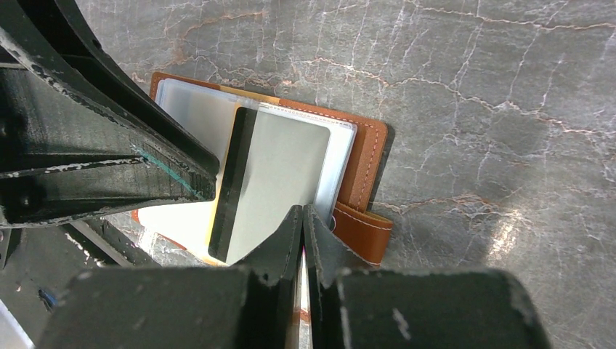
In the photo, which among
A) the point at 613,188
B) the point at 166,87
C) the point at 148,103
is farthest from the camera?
the point at 166,87

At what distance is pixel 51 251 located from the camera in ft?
0.898

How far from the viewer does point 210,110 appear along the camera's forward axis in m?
0.176

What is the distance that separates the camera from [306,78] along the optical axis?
0.162m

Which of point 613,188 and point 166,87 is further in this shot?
point 166,87

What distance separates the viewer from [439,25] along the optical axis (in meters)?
0.133

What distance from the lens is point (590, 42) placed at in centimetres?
11.0

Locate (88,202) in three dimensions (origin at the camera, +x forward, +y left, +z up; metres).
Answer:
(0.138, 0.096, -0.012)

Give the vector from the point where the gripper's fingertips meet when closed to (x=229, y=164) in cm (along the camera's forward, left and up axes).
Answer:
(2.2, 4.1, 2.3)

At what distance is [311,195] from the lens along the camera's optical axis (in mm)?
152

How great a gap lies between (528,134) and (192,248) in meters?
0.177

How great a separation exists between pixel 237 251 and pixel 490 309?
15.4cm

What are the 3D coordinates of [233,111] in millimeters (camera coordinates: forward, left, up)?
(169, 39, 35)

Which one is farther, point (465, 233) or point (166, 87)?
point (166, 87)

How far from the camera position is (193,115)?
18.2cm

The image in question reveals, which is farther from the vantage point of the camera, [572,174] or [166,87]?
[166,87]

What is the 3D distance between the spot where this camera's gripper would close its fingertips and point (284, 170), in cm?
2.3

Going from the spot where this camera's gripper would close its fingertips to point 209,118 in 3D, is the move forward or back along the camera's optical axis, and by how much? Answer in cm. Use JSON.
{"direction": "forward", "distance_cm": 2.8}

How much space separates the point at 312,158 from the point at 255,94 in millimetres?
52

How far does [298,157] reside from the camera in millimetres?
154

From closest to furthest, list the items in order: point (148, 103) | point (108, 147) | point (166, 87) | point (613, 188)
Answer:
point (613, 188) → point (108, 147) → point (148, 103) → point (166, 87)

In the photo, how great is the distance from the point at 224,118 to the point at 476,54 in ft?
0.409

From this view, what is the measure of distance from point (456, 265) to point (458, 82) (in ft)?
0.249

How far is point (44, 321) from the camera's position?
10.70 inches

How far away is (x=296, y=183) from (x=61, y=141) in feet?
0.329

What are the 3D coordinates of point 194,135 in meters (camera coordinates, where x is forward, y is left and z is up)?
(0.183, 0.065, 0.023)

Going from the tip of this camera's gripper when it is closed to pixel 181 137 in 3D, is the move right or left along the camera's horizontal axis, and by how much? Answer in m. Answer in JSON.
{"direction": "left", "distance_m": 0.063}
